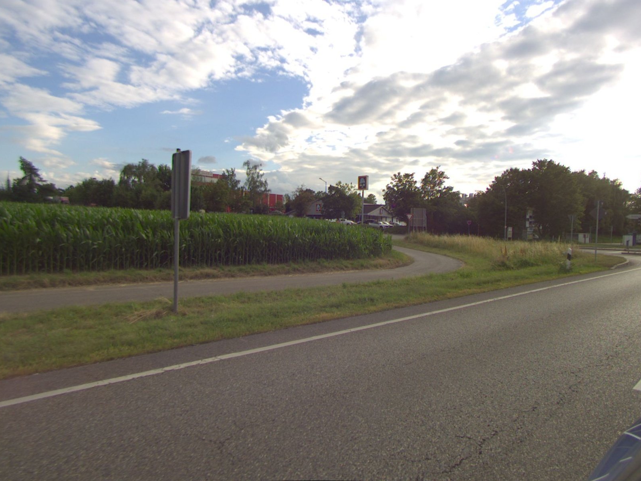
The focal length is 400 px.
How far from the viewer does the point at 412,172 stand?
73.2 m

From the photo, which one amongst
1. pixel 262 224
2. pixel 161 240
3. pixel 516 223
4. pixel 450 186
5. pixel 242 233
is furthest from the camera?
pixel 450 186

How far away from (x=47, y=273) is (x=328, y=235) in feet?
36.6

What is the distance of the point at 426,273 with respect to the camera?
1638 cm

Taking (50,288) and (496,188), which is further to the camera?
(496,188)

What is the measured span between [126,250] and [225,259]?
142 inches

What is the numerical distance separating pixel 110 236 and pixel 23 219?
3012 millimetres

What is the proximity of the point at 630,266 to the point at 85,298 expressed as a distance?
910 inches

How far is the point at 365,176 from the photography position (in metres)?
71.4

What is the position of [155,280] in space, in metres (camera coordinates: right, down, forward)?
(-5.11, 1.20, 12.31)

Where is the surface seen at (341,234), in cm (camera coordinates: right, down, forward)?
(106, -32, 2036)

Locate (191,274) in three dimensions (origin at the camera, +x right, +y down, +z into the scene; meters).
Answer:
(-4.27, 1.09, 13.19)

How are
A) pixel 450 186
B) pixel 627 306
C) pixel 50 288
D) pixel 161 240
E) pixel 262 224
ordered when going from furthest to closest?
pixel 450 186
pixel 262 224
pixel 161 240
pixel 50 288
pixel 627 306

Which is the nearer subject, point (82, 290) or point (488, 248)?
point (82, 290)

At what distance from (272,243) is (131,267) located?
5.54m

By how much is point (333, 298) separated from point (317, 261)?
925cm

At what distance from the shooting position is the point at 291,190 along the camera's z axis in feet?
244

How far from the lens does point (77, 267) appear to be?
13.0 metres

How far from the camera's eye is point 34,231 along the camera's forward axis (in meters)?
11.3

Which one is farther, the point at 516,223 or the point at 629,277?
the point at 516,223

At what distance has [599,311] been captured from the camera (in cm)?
791

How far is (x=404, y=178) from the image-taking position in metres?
73.9

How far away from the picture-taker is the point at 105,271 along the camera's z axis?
12.0 m
